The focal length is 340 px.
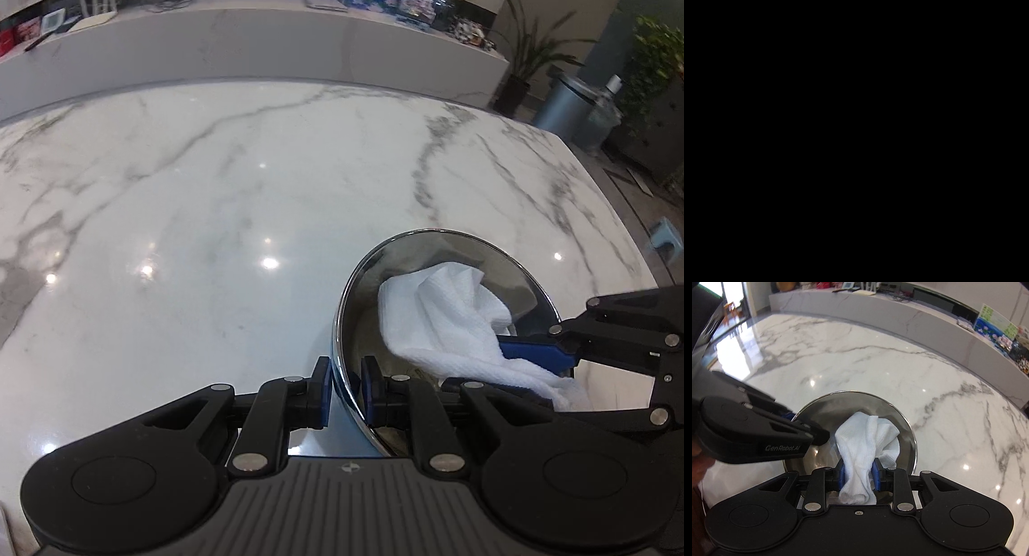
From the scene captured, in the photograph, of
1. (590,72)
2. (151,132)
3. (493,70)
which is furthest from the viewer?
(590,72)

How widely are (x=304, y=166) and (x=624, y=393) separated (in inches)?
15.27

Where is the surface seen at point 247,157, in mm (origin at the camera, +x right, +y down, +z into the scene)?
(-85, -108, 280)

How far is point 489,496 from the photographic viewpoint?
4.4 cm

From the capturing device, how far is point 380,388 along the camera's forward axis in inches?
4.27

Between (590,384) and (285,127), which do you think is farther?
(285,127)

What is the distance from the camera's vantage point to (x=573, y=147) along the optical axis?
1.57 metres

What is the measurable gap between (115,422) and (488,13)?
1.92 meters

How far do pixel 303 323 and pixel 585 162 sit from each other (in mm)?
2159

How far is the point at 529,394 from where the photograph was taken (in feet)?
0.41

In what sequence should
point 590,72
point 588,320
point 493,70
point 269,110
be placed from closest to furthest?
point 588,320, point 269,110, point 493,70, point 590,72

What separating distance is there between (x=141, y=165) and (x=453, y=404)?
11.92 inches

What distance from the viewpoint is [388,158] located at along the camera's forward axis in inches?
12.64

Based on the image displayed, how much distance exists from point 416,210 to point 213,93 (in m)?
0.27

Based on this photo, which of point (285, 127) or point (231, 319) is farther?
point (285, 127)

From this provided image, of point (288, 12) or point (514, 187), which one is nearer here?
point (514, 187)

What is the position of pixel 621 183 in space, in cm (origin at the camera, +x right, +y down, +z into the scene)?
(191.5, -67.0, 164.2)

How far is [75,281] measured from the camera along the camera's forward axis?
0.602 feet

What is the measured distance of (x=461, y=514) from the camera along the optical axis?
43mm

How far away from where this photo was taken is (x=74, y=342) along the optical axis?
0.535ft

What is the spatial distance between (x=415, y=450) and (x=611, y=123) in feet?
7.74

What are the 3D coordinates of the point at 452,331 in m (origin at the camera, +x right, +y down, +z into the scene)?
(0.053, 0.026, 0.153)

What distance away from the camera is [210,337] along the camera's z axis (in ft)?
0.62
